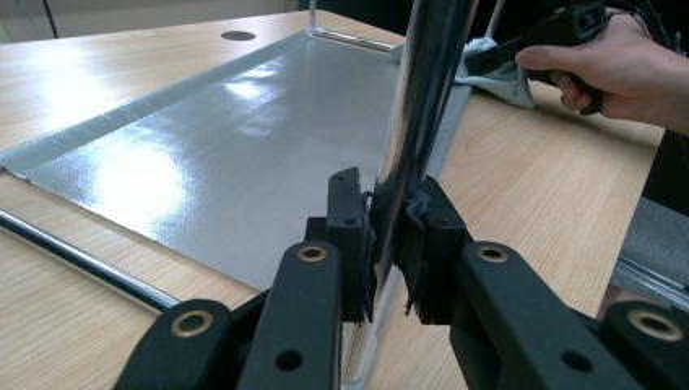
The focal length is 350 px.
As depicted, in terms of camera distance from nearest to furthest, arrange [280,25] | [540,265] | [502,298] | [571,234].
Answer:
[502,298], [540,265], [571,234], [280,25]

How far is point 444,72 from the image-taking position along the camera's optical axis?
0.072 m

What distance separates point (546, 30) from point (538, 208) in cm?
20.4

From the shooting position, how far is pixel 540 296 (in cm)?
6.0

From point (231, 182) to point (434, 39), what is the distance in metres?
0.206

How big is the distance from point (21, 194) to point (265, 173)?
15.0 cm

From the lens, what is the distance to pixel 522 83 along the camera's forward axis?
0.397 meters

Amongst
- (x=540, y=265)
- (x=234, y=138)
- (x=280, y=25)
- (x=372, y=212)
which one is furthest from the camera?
(x=280, y=25)

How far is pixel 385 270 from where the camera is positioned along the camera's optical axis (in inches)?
3.74

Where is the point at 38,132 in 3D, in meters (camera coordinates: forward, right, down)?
(0.271, -0.237, -0.049)

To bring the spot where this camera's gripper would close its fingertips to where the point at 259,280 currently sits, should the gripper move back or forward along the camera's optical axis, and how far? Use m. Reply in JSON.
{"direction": "forward", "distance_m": 0.074}

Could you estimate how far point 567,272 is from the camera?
21.4 cm

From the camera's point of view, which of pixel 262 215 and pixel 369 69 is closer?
pixel 262 215

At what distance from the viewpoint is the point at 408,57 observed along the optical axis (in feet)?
0.238

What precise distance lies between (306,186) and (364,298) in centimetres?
17.7

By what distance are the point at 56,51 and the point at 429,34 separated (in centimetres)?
49.8

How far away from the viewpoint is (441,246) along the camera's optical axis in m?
0.079

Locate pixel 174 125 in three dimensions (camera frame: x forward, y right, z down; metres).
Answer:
(0.300, -0.145, -0.059)

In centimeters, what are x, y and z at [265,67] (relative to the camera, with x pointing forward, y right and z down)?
(42.5, -9.5, -15.4)

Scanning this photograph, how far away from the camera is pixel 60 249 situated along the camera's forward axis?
188 mm

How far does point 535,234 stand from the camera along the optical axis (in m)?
0.238

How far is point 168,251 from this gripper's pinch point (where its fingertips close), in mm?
138

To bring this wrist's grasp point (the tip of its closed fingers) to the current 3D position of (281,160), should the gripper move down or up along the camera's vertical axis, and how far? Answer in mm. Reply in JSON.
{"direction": "up", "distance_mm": 35}

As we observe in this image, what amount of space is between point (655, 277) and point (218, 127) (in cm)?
145.0

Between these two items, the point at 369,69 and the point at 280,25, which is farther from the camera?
the point at 280,25

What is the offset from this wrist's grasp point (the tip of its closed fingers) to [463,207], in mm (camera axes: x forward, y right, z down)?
(140, 76, 1)

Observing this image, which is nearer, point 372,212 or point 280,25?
point 372,212
